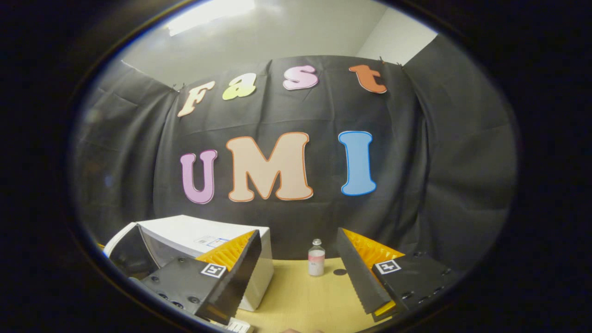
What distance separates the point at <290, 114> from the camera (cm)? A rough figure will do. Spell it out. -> Sixty-three centimetres.
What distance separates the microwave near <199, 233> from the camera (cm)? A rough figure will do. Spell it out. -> Thirty-two centimetres.
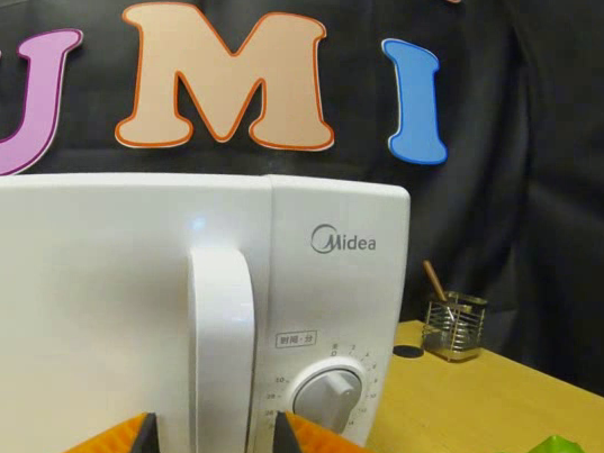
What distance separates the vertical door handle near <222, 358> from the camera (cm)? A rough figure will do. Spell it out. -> Twelve centimetres.
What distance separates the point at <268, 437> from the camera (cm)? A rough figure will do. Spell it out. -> Fifteen centimetres.
